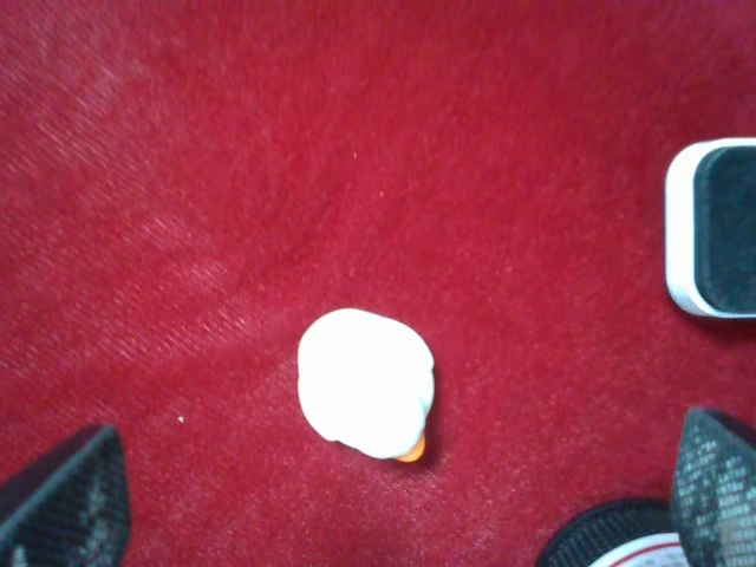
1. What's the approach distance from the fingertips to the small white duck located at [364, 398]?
In the pointing direction, the distance still to close between the jaws and the small white duck located at [364, 398] is 93 mm.
